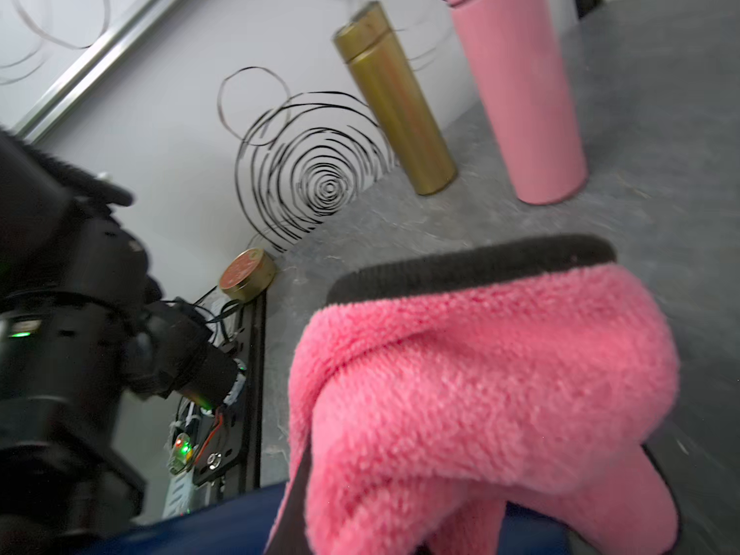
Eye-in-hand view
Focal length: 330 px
### Measure longest side of the dark strip near (434, 274).
approximately 54 millimeters

